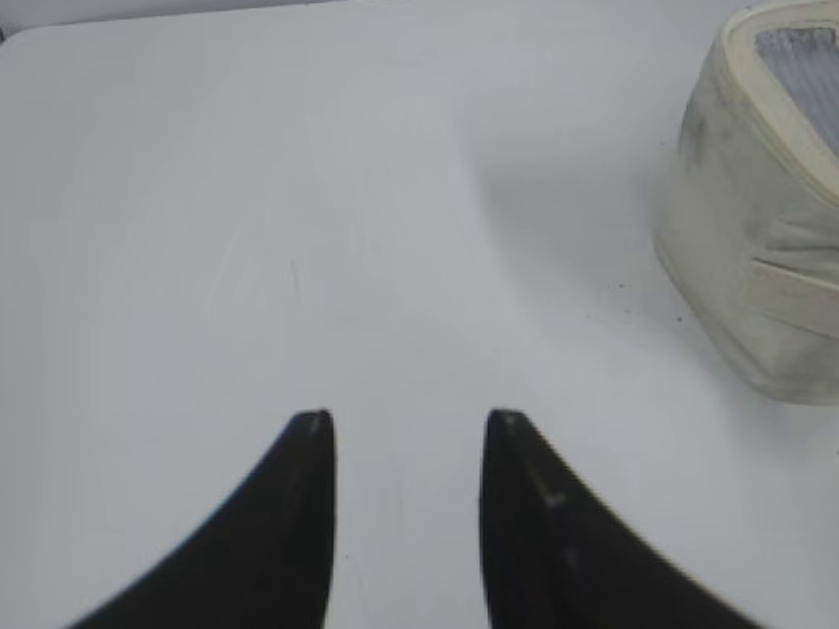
The gap between the jaw tips and the bag at pixel 782,239 is about 28 cm.
